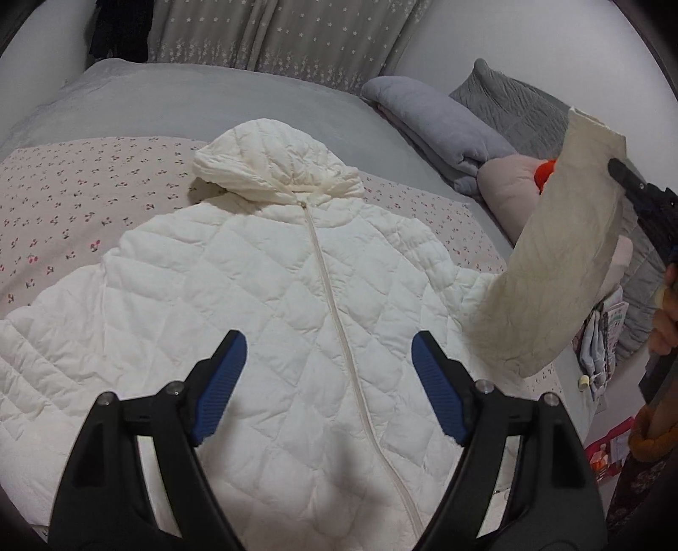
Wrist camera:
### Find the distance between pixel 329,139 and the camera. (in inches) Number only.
23.7

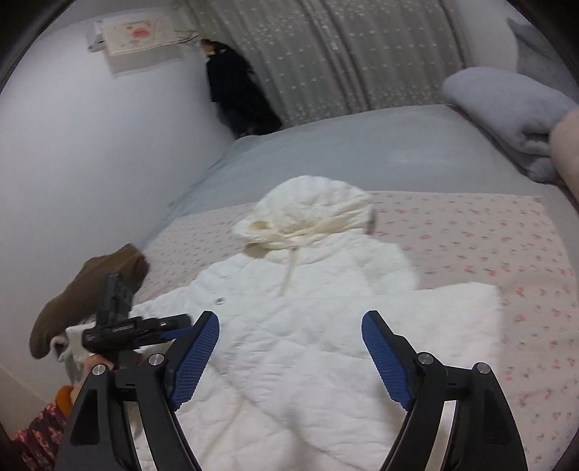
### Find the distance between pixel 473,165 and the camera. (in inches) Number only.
14.8

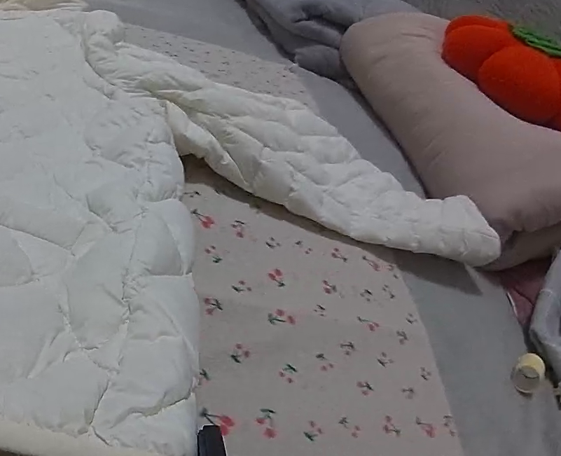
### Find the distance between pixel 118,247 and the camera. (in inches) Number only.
7.4

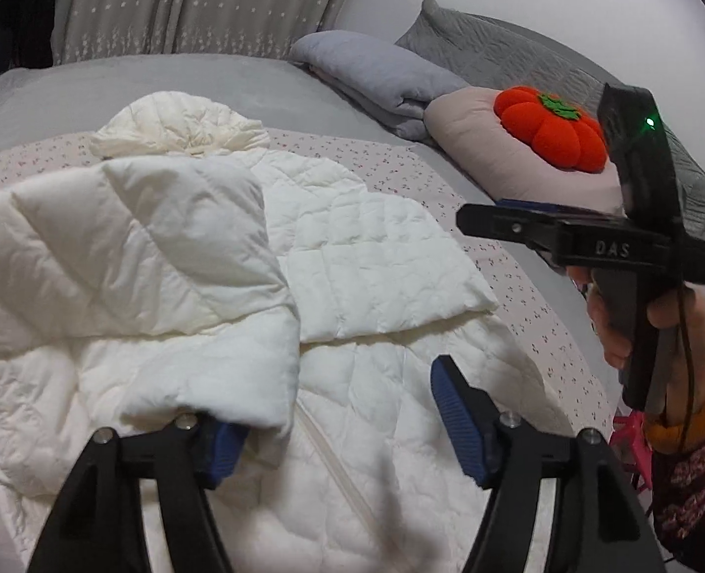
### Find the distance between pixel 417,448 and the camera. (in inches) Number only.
6.9

